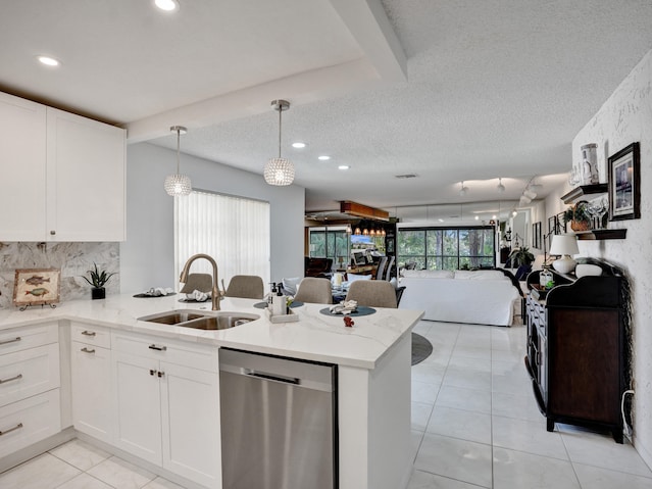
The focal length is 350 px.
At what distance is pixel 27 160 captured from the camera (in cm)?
251

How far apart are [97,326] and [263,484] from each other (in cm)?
146

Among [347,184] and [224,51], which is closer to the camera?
[224,51]

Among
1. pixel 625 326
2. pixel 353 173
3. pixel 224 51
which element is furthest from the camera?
pixel 353 173

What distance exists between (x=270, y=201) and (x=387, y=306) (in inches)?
132

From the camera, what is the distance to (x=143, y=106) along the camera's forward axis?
2.85 m

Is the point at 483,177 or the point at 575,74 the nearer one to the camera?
the point at 575,74

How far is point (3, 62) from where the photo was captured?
2.15 meters

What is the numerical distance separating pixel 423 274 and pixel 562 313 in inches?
145

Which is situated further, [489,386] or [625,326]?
[489,386]

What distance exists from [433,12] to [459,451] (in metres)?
2.56

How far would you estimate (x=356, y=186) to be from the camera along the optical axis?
258 inches

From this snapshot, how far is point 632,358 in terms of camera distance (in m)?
2.36

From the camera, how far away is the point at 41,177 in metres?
2.58

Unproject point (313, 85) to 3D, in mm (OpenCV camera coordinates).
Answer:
(-78, -1006, 2237)

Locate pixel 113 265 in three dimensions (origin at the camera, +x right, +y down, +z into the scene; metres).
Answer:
(-2.05, 0.21, 3.42)

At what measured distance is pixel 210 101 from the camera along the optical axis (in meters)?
2.70

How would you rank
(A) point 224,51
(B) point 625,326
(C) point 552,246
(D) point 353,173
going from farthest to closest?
(D) point 353,173 → (C) point 552,246 → (B) point 625,326 → (A) point 224,51

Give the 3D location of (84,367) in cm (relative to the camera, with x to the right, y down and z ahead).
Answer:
(-163, 82, 238)

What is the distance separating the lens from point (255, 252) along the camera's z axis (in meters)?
5.39

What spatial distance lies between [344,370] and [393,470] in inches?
29.1

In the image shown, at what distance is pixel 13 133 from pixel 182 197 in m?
1.84

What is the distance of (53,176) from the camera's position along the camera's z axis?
2.65m
